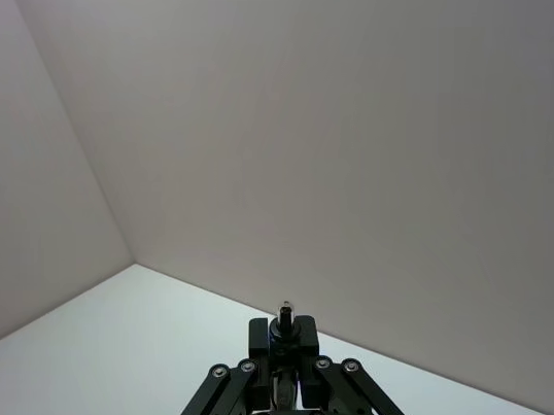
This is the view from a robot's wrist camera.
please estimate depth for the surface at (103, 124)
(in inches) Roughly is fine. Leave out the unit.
28
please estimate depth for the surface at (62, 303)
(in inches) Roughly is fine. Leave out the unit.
33
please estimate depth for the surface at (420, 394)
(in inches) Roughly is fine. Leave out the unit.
16
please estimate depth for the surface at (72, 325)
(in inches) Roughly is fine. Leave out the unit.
29
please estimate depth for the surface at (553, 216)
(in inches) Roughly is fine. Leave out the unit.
11
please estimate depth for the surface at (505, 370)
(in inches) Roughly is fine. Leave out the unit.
14
